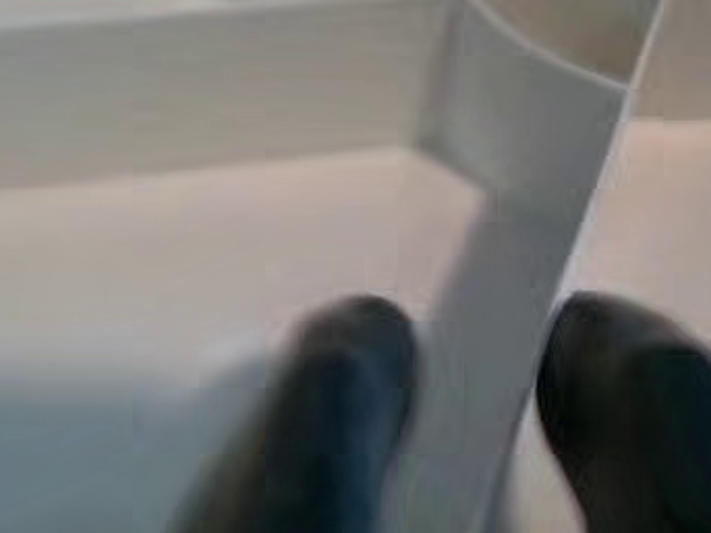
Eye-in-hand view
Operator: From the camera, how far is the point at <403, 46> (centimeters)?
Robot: 15.8 centimeters
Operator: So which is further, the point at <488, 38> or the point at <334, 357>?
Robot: the point at <488, 38>
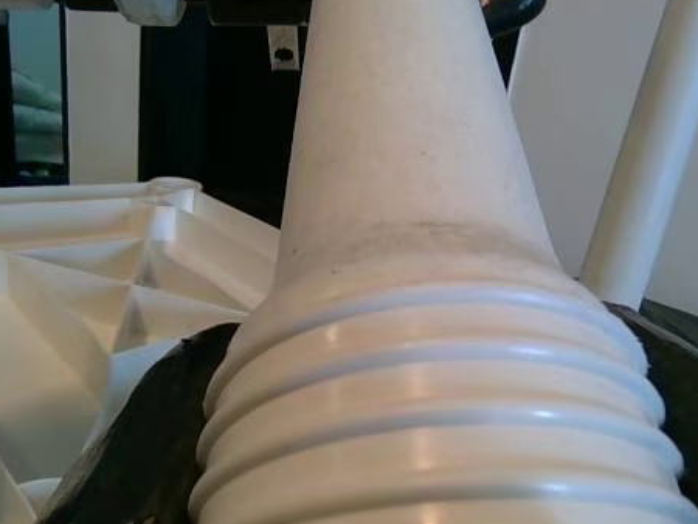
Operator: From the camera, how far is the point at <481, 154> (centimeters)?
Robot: 7.0 centimeters
